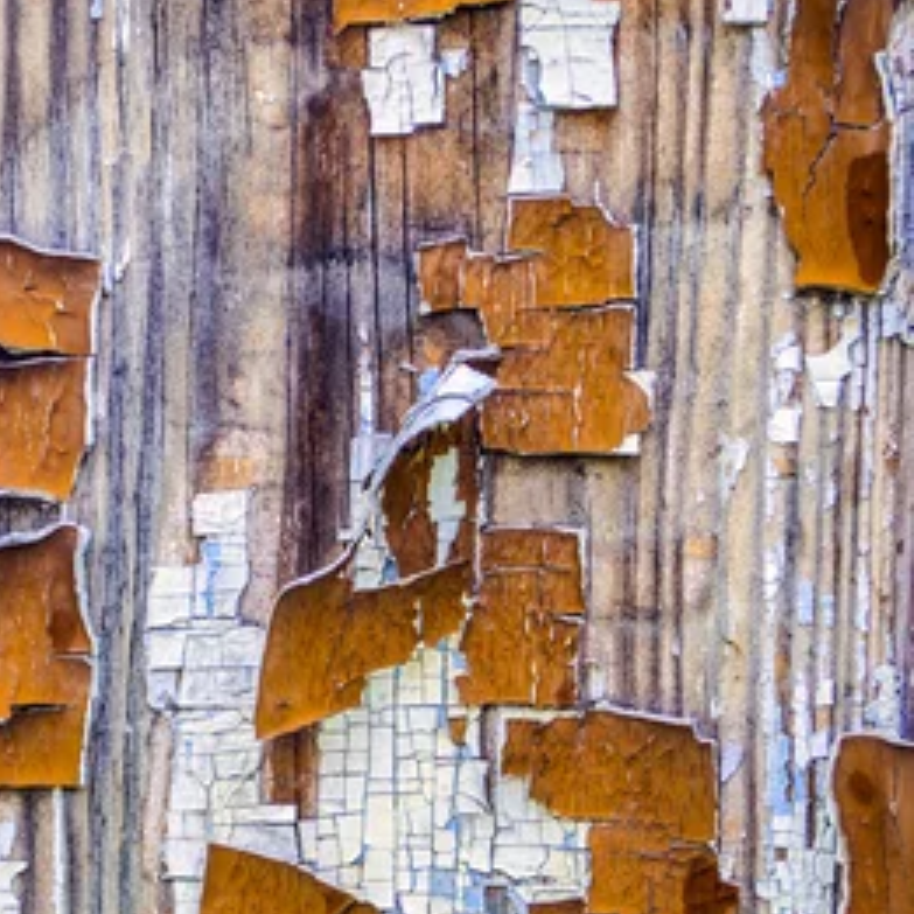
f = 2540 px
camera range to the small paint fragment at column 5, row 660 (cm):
32.7
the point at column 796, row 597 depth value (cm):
33.1
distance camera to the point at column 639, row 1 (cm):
32.6
